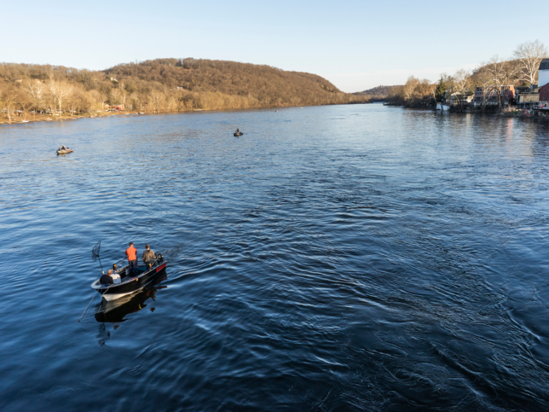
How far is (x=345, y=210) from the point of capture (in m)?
28.1

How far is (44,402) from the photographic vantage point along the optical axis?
11536 mm

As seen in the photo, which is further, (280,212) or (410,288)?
(280,212)

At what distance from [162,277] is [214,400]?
29.0 feet

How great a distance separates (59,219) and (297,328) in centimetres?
2323

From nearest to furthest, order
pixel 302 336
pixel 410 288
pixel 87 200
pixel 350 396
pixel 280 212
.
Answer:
pixel 350 396, pixel 302 336, pixel 410 288, pixel 280 212, pixel 87 200

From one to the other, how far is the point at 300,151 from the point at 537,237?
40.7 metres

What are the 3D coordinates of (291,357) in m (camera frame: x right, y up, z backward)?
(0.60, -5.26, -12.82)

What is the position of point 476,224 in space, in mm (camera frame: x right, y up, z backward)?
(13099, -1192, -23859)

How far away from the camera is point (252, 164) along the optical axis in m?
49.2

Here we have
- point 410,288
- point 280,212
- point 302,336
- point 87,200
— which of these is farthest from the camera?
point 87,200

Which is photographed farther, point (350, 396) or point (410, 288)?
point (410, 288)

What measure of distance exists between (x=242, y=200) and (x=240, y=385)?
21.0 meters

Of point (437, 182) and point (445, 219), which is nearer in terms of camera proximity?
point (445, 219)

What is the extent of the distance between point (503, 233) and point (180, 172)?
34477 mm

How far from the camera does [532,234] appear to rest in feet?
72.2

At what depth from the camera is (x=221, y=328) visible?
1463 cm

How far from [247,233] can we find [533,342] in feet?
52.9

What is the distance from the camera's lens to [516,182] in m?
34.3

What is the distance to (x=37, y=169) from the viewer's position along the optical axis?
161ft

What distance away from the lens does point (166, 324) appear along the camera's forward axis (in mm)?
15063

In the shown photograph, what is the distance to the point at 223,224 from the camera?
26199 millimetres

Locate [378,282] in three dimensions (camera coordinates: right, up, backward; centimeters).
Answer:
(490, -359, -1732)
